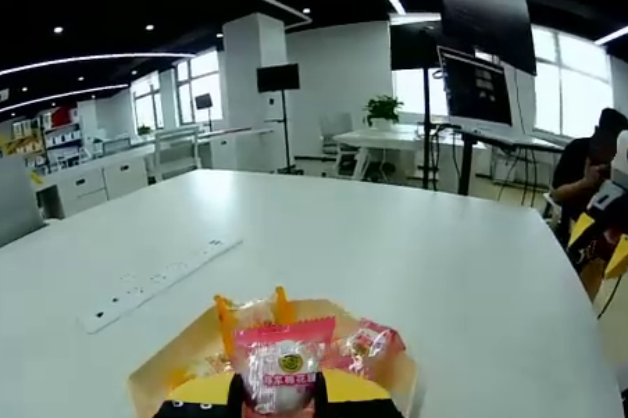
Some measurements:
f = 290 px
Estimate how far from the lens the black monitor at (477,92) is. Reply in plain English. Relative to the camera, the black monitor at (477,92) sits at a depth of 68.6 cm.
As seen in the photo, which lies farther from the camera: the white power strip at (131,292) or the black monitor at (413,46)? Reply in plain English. In this photo, of the white power strip at (131,292) and the black monitor at (413,46), the more distant one is the black monitor.
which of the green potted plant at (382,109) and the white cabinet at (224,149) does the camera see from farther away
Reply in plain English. Comparing how far the green potted plant at (382,109) and the white cabinet at (224,149) are from the camera, the farther is the white cabinet.
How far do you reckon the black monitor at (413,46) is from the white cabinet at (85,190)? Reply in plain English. Measured point to point, the black monitor at (413,46) and the white cabinet at (85,190) are 249.8 cm apart.
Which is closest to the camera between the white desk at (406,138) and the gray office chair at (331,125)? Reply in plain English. Of the white desk at (406,138) and the gray office chair at (331,125), the camera is closer to the white desk.
